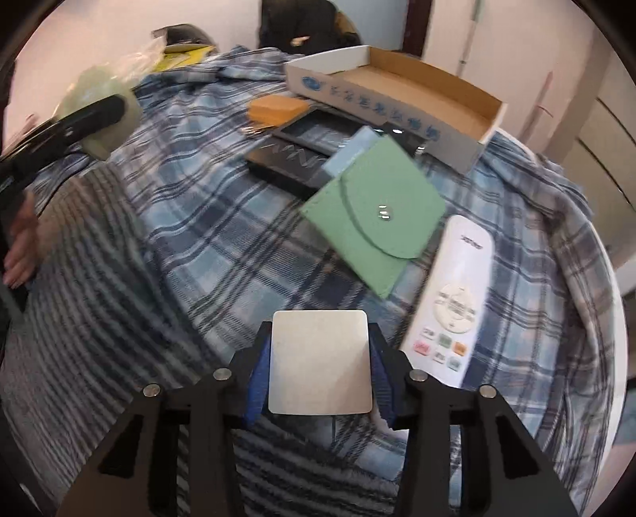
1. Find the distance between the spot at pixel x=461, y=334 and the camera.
Around 11.0 centimeters.
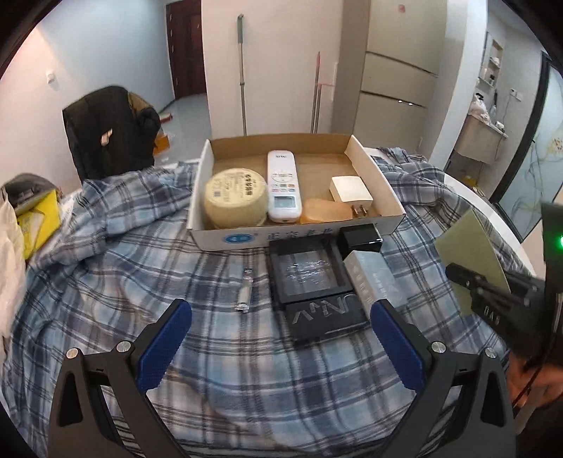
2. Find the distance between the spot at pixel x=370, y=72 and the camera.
Around 83.3 centimeters.
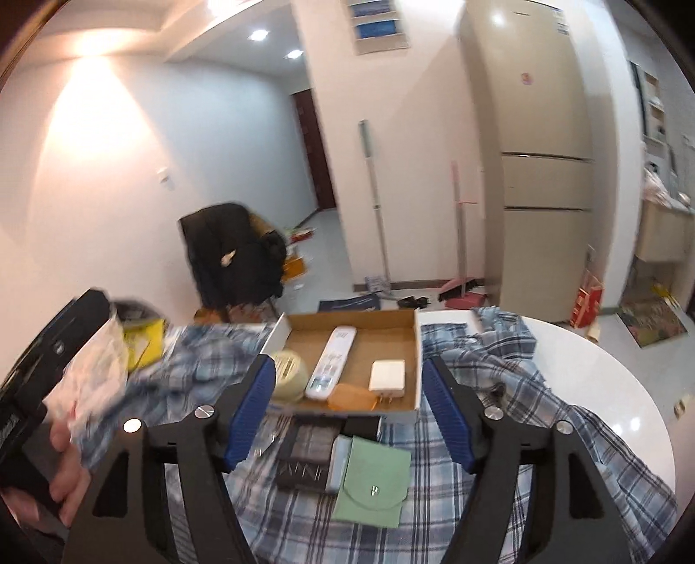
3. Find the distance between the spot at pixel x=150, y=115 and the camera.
Around 131.1 centimeters.
